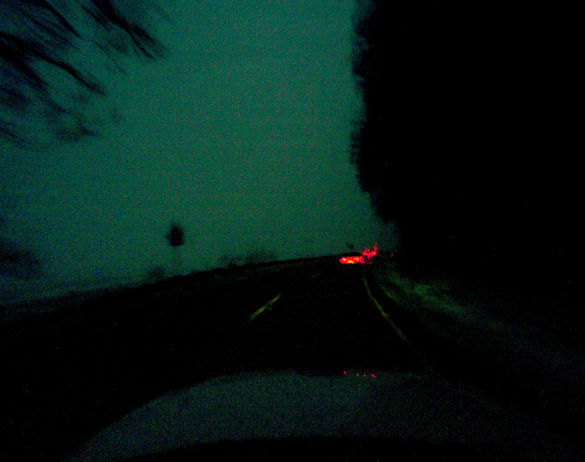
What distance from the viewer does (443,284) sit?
12.2m

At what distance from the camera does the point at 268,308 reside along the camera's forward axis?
331 inches

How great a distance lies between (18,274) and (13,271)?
2363 mm

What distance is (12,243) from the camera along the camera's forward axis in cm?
1040

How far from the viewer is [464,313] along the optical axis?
7.67 meters

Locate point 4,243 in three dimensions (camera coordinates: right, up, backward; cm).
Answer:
(-888, -42, -1031)

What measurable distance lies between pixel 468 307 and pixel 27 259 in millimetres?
14734

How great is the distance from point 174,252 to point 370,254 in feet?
105

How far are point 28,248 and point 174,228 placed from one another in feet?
17.2

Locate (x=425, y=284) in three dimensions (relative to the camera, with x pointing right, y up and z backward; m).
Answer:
(6.14, -2.42, -13.26)

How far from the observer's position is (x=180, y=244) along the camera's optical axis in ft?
44.4

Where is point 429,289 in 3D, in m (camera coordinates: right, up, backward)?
(5.83, -2.40, -12.23)

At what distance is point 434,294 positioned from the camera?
35.7 feet

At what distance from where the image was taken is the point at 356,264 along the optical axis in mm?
29189

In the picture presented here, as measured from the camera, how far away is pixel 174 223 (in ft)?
44.7

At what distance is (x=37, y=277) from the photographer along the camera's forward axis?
40.1 ft
